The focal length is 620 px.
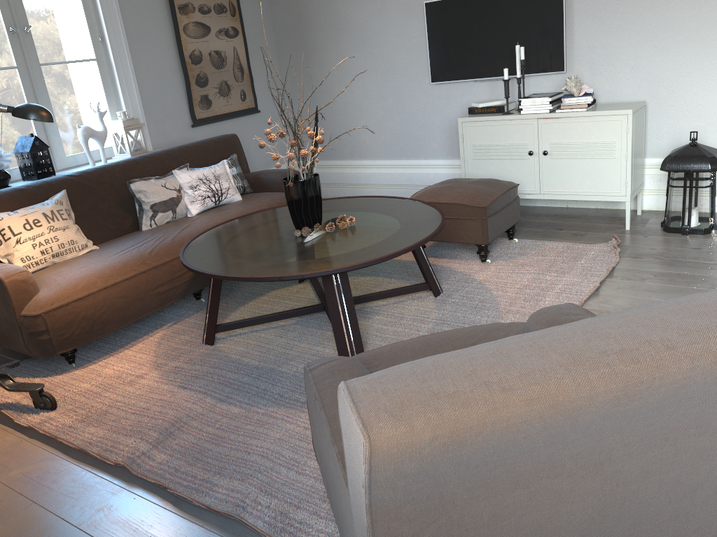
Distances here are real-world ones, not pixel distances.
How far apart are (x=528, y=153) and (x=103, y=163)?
287cm

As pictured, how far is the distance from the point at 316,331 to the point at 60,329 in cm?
119

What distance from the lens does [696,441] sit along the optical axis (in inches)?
44.6

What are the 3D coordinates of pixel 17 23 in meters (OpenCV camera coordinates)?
(-2.12, -1.50, 3.87)

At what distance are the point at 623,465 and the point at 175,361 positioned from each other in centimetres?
230

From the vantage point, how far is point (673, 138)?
4102 millimetres

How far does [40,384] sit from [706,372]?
2539mm

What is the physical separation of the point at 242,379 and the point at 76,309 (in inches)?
35.8

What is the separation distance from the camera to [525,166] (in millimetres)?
4198

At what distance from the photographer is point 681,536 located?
1.23 meters

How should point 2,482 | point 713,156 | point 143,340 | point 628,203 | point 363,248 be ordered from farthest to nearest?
point 628,203 > point 713,156 > point 143,340 > point 363,248 > point 2,482

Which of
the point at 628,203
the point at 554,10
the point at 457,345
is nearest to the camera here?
the point at 457,345

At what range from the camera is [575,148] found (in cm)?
397

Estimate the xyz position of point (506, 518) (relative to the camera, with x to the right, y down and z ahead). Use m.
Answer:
(0.26, 0.44, 1.08)

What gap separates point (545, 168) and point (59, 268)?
3.00 metres

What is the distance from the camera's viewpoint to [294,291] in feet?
12.0

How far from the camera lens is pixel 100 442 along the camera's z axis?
2.32 m

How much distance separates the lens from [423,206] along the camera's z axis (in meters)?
3.23

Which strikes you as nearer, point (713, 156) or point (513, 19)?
point (713, 156)

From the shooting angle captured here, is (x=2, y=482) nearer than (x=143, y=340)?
Yes

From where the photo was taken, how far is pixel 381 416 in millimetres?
933

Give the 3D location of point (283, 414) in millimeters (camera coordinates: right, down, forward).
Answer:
(-288, 577, 2377)

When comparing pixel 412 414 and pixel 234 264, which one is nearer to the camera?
pixel 412 414
